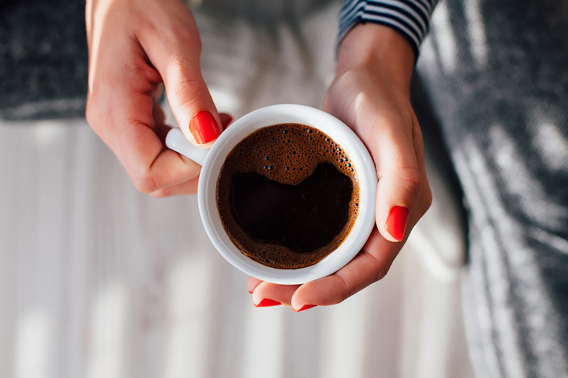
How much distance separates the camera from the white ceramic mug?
Estimated at 23 cm.
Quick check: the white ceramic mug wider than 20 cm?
No.
